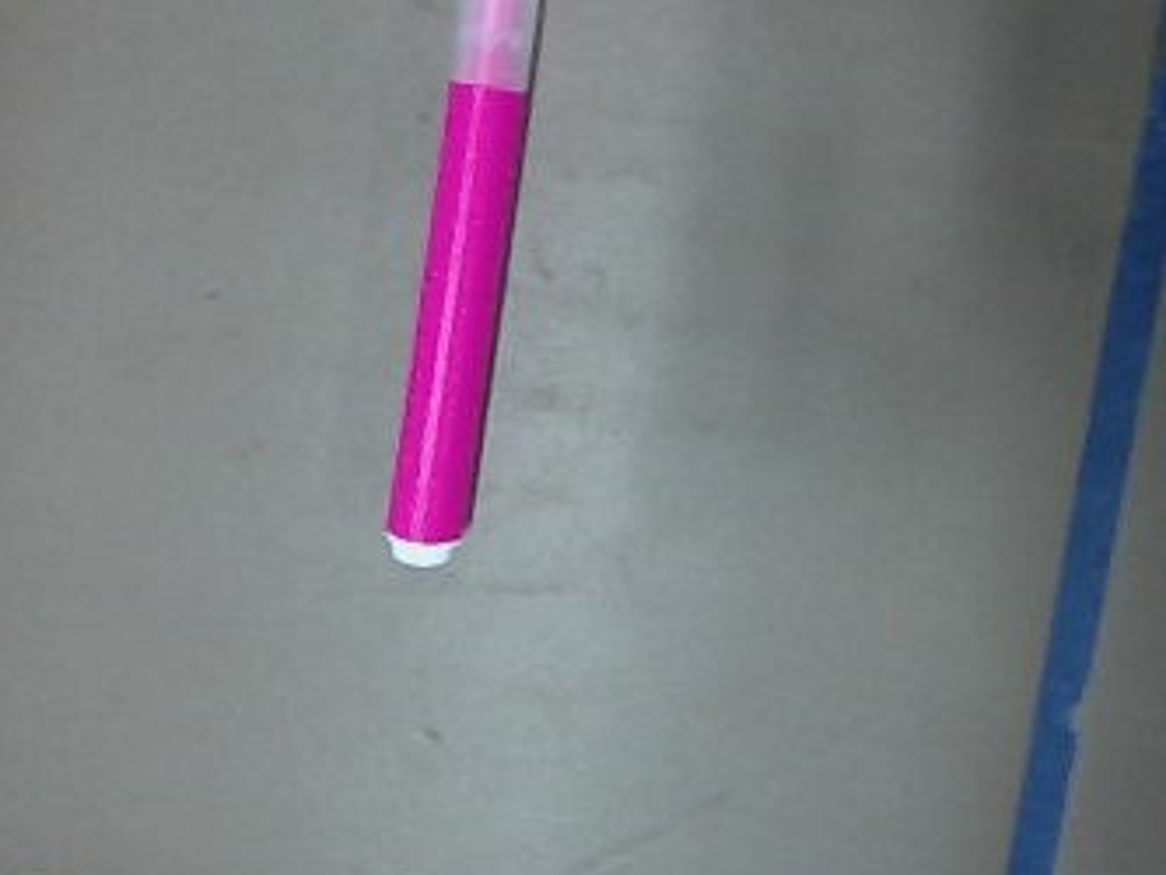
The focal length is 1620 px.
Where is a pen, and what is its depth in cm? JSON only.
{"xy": [463, 281], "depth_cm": 32.7}
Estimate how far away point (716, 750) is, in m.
0.345
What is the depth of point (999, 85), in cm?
32.6
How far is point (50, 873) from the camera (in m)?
0.351
